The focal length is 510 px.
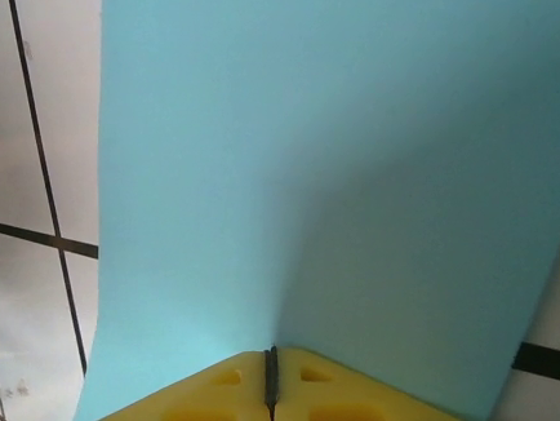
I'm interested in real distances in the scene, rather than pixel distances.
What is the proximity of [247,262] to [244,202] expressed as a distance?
0.038 ft

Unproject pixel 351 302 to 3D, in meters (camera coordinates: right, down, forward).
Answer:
(0.011, 0.014, 0.080)

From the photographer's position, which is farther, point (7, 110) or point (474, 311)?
point (7, 110)

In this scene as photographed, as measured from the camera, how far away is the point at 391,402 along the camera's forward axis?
0.235 feet

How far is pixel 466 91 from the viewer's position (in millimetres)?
62

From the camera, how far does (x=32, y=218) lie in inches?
6.30

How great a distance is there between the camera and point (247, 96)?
0.279 ft

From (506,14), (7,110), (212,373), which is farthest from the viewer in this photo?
(7,110)

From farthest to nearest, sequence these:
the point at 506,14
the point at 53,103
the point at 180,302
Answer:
the point at 53,103 > the point at 180,302 > the point at 506,14

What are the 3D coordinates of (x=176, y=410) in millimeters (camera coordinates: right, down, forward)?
(-14, 28, 71)

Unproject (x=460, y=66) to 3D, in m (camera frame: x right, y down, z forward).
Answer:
(0.022, -0.017, 0.062)

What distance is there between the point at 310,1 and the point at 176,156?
1.68 inches

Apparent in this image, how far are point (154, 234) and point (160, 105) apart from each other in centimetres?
2.9

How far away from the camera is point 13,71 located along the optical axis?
14.4 cm

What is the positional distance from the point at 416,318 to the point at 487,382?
0.012 meters

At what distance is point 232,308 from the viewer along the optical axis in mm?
100

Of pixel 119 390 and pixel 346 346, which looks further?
pixel 119 390

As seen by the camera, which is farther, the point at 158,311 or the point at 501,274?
the point at 158,311

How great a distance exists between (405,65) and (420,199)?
0.018m

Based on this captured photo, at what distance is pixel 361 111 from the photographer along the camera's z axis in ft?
0.235

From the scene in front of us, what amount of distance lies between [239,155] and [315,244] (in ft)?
0.068

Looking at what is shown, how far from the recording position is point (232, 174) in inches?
3.59

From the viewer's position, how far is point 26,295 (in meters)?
0.179
